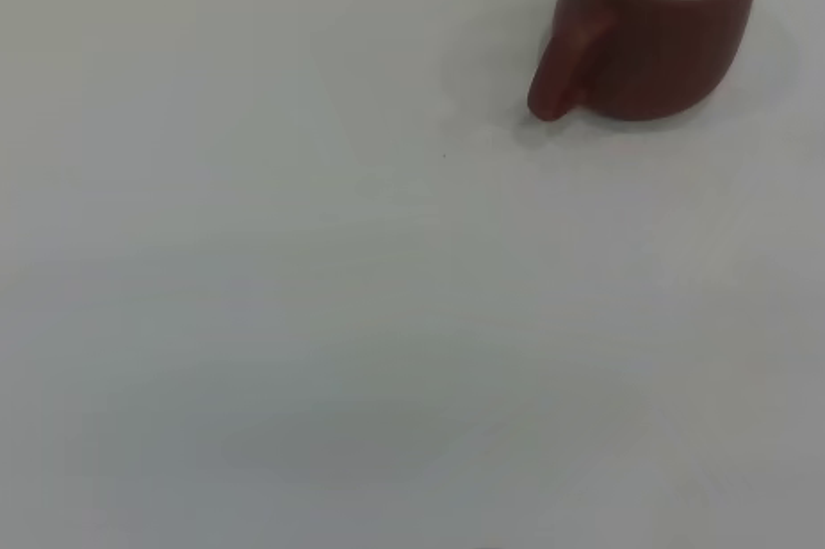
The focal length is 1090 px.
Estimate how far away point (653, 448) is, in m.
0.503
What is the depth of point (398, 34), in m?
0.612
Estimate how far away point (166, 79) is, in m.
0.603
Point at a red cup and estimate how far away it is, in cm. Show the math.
Position in the image: (653, 9)
Edge pixels: (553, 29), (743, 29)
Span in pixels = 743 - 553 = 190 px
Actual span ~ 8.8 cm
Distance = focal length * actual span / span in pixels = 1090 * 8.8 / 190 = 50.5 cm
